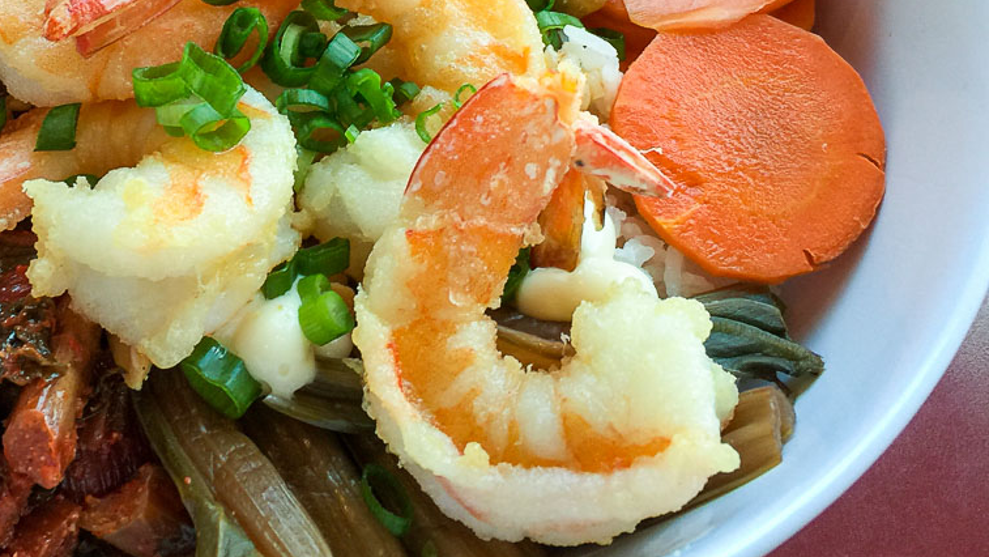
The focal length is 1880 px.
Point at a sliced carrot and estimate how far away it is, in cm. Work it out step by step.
Pixel: (755, 148)
Edge pixels: (653, 41), (847, 245)
Span in pixels = √((847 - 653)² + (245 - 41)²) = 282 px
True span ≈ 4.1 cm
Distance = focal length × true span / span in pixels = 1880 × 4.1 / 282 = 27.3 cm
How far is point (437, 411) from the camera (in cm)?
23.0
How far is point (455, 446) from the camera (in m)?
0.228
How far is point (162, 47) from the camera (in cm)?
25.6
